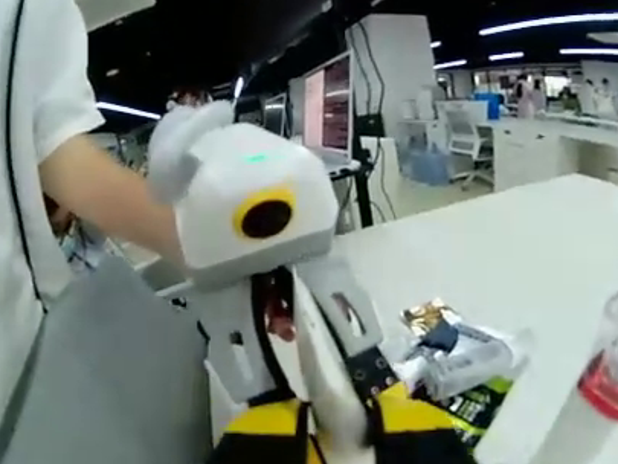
The distance of the tube at (x=342, y=428) from the surface at (x=115, y=362) is about 23 centimetres.
Relative to the camera, the surface at (x=226, y=415) is deeper than the surface at (x=206, y=168) by 15 centimetres.
By my estimate, the tube at (x=342, y=428) is 10 centimetres from the camera.
The surface at (x=543, y=304) is at a depth of 31 centimetres.
